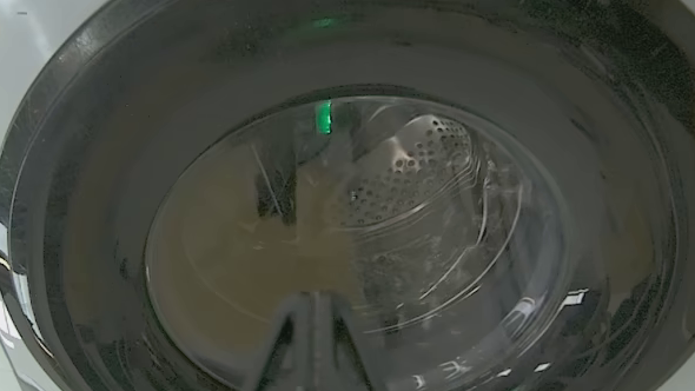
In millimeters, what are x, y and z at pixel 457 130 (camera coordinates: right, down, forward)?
(69, -41, 390)

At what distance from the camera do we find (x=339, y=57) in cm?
30.9

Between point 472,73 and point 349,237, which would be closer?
point 472,73

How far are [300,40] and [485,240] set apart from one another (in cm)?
23.5

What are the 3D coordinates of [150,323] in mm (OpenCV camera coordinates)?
(-147, 94, 416)

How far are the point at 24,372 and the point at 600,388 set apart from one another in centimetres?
47.1

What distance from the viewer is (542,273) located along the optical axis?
0.436 m

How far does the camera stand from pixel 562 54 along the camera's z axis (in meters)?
0.314

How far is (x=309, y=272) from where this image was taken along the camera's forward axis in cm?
46.6

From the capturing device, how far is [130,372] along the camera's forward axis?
424 mm

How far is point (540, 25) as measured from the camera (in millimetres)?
303

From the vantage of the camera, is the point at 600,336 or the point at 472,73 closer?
the point at 472,73

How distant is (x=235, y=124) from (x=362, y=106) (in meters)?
0.083

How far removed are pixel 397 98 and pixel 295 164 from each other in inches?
3.93

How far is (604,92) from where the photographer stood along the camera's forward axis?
328 mm

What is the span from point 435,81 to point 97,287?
25.2 centimetres

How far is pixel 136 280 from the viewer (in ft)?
1.277

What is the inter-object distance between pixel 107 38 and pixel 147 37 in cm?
2.1

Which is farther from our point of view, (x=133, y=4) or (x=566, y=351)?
(x=566, y=351)

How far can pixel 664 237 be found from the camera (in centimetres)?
38.0

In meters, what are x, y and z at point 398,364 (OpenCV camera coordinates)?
(0.046, 0.152, 0.516)
